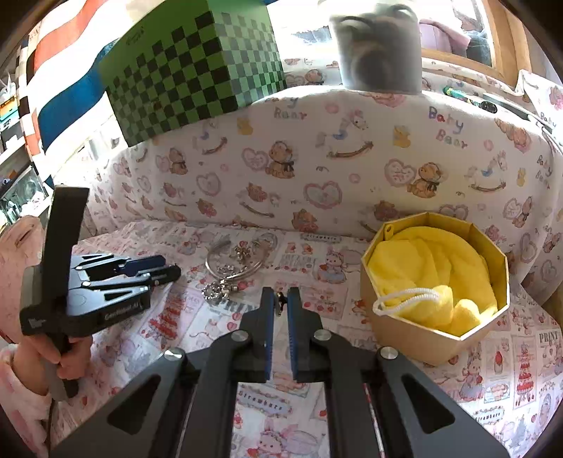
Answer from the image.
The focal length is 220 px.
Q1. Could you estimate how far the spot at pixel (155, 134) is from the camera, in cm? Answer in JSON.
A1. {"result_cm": 18.1}

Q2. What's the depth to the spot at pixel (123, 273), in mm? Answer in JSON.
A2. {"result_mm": 185}

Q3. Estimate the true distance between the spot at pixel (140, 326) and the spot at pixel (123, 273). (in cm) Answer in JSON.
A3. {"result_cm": 6.0}

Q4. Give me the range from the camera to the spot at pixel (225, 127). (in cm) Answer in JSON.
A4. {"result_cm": 17.9}

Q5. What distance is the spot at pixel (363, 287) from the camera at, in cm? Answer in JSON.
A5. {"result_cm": 15.2}

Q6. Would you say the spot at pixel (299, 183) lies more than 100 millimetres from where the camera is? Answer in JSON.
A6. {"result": true}

